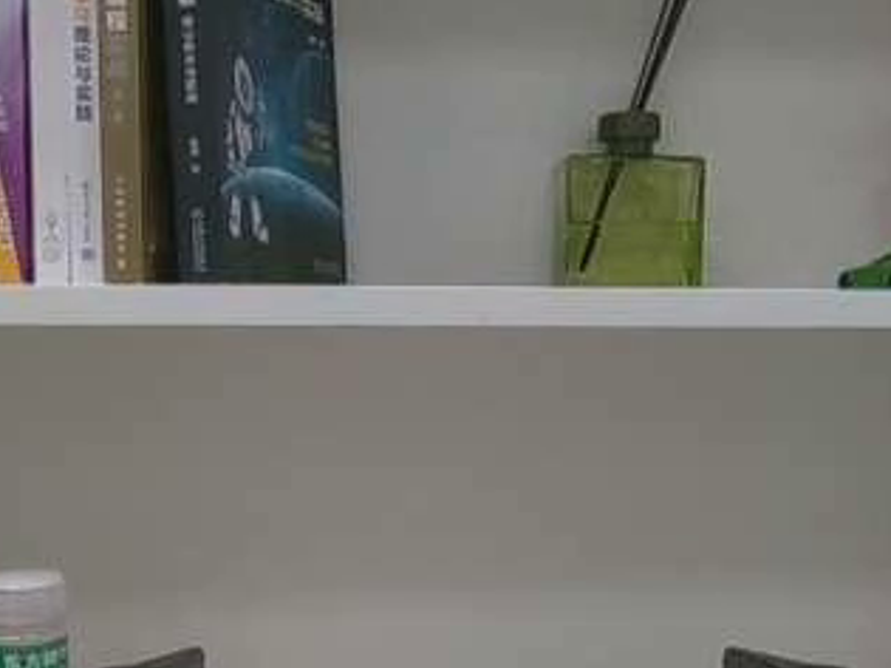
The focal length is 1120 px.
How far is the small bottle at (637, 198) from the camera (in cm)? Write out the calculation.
Actual span ≈ 9.3 cm
Edges: (561, 198), (705, 198)
Span in pixels = 705 - 561 = 144 px
Depth = focal length · actual span / span in pixels = 1120 · 9.3 / 144 = 72.3 cm
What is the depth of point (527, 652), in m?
0.779
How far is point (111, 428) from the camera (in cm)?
74.2
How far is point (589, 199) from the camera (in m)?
0.716
